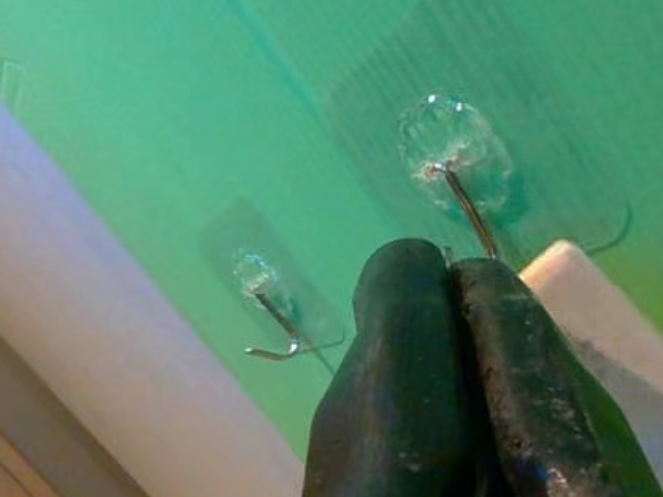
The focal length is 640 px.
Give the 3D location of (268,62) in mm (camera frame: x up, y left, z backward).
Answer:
(54, 18, -189)

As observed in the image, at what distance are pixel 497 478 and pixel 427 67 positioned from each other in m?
0.11

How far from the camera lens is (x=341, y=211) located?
0.21m

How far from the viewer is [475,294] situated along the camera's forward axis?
81 mm

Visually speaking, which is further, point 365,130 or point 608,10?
point 365,130

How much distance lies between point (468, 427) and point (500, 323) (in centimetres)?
1.5

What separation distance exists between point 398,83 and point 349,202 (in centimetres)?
5.2

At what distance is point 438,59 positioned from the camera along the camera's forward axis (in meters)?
0.15

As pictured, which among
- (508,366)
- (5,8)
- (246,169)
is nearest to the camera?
(508,366)

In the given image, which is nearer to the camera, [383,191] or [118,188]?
[383,191]

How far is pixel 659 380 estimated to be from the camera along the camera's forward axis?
0.12 metres

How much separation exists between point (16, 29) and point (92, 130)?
5.1 cm

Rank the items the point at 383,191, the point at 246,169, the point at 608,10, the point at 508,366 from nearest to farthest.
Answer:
the point at 508,366
the point at 608,10
the point at 383,191
the point at 246,169

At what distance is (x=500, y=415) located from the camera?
62mm

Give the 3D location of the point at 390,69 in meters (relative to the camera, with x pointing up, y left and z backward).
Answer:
(0.044, -0.015, -0.158)

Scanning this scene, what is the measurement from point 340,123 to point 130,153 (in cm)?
14.0

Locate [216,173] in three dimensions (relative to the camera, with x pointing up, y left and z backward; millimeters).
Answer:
(28, 43, -251)

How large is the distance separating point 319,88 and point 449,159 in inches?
1.74

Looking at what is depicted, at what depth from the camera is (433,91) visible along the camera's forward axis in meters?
0.15

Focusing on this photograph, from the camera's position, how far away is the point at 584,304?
0.398 ft

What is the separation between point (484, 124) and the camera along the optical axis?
5.84 inches

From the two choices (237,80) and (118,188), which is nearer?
(237,80)

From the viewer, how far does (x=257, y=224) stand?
0.25m
